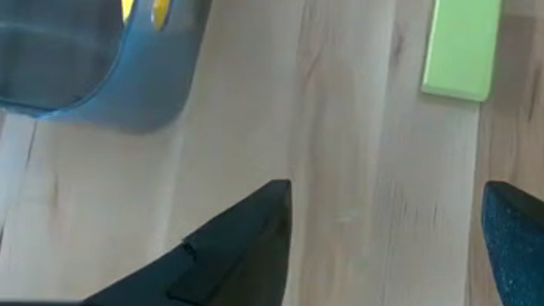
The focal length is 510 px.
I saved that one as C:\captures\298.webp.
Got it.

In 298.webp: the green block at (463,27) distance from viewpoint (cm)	21.1
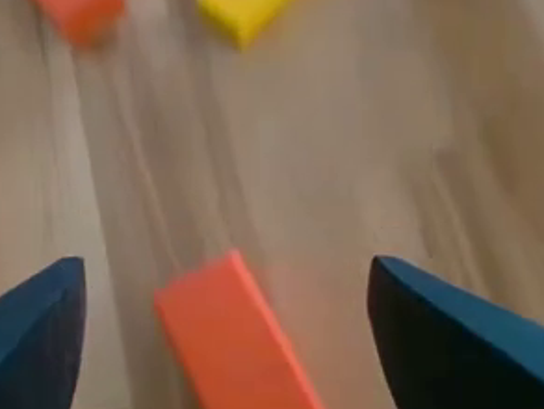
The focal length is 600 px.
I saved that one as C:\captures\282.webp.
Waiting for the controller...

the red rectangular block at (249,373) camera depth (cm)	16.8
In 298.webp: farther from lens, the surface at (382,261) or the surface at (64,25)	surface at (64,25)
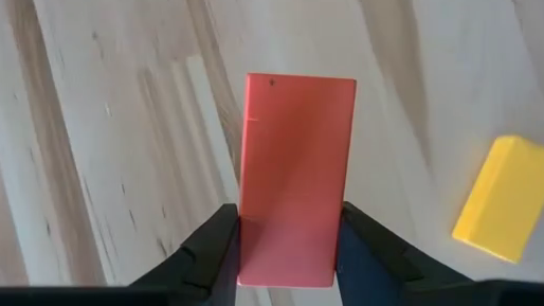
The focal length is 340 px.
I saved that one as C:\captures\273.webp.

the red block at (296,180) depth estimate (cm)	9.3
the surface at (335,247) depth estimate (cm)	9.5
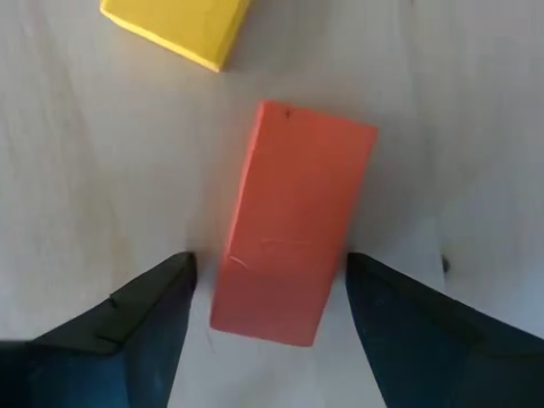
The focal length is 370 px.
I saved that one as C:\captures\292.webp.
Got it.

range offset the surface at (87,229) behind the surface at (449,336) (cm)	3.2
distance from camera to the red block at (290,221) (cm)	9.1
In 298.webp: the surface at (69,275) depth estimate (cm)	24.3
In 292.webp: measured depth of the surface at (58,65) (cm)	8.9
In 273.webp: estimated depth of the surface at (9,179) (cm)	18.9
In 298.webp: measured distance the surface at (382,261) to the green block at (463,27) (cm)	10.9
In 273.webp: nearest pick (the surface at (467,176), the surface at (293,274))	surface at (293,274)
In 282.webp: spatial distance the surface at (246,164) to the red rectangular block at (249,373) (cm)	7.9
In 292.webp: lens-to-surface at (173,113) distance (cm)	9.4
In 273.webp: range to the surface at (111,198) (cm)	18.9
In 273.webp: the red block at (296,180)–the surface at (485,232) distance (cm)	13.6
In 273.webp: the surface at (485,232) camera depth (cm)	17.8
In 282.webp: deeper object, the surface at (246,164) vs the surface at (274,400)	surface at (246,164)
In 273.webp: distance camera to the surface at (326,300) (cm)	18.8
